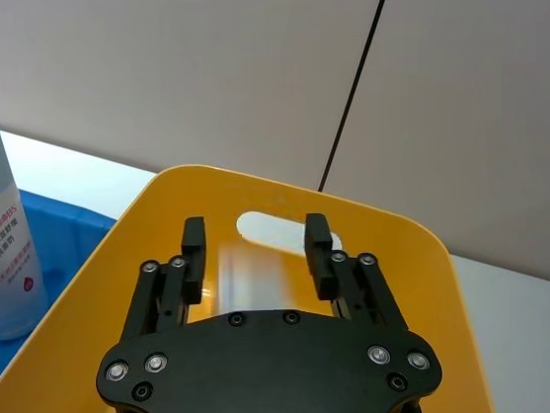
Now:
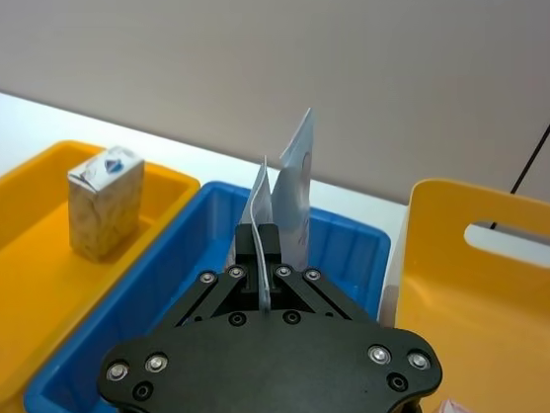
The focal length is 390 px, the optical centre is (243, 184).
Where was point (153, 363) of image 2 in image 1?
on the gripper
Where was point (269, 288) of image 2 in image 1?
moved
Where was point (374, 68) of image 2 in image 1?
[158, 21]
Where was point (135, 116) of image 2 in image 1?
out of view
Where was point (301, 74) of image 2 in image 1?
[82, 27]
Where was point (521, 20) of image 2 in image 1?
out of view
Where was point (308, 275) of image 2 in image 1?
on the gripper
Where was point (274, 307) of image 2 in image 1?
moved
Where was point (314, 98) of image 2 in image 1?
[102, 57]
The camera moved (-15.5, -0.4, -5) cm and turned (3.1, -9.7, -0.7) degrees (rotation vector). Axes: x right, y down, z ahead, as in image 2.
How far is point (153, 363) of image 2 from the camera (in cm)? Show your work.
Match in image 1: it moves with the camera, so can't triangulate
Depth by eye ~ 10.2 cm
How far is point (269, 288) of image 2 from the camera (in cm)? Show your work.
Match in image 1: it moved, so can't triangulate
Depth by eye ~ 14.5 cm
